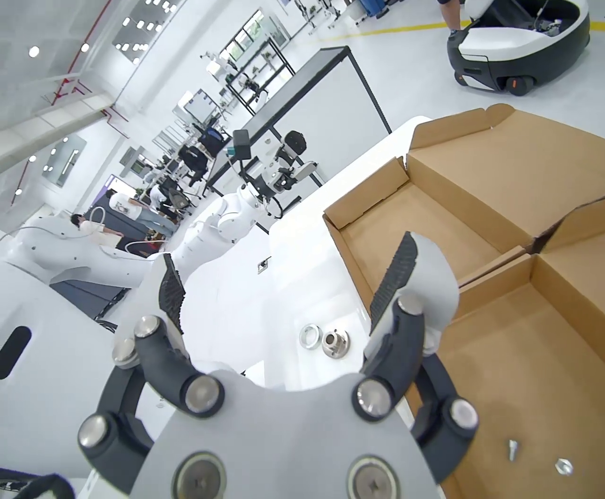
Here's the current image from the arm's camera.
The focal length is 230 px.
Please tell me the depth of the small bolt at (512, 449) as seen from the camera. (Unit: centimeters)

Maybe 20.3 centimeters.

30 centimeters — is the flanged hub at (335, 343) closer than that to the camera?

no

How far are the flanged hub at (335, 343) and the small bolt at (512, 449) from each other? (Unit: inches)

The distance is about 9.9 inches.

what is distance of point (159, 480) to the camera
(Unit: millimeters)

Roughly 43 millimeters.

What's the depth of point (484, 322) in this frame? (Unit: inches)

It's roughly 11.5 inches from the lens.

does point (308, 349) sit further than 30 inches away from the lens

no

